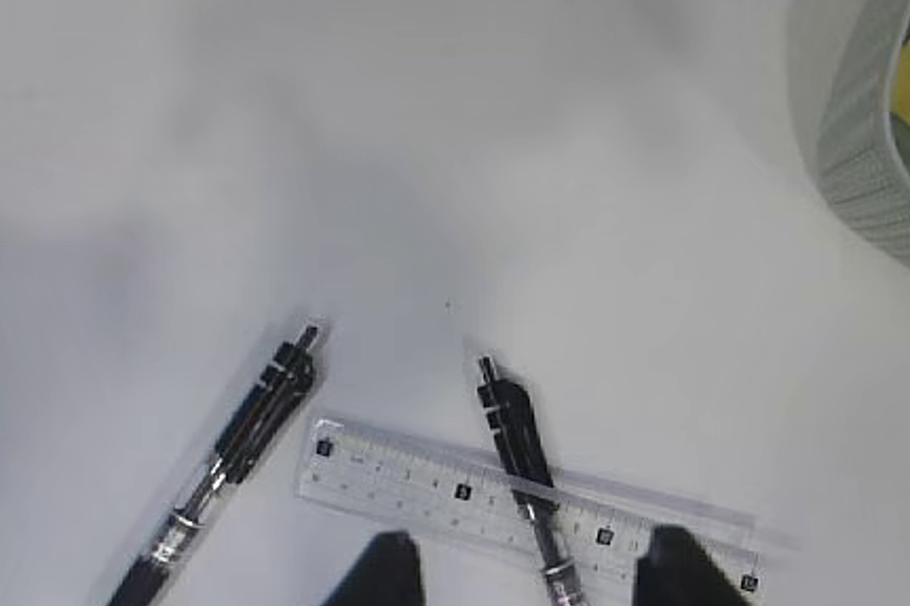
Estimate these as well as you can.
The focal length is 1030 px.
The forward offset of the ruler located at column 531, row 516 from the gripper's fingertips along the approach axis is 0.194 metres.
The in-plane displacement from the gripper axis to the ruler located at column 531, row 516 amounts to 0.005 metres right and 0.125 metres down.
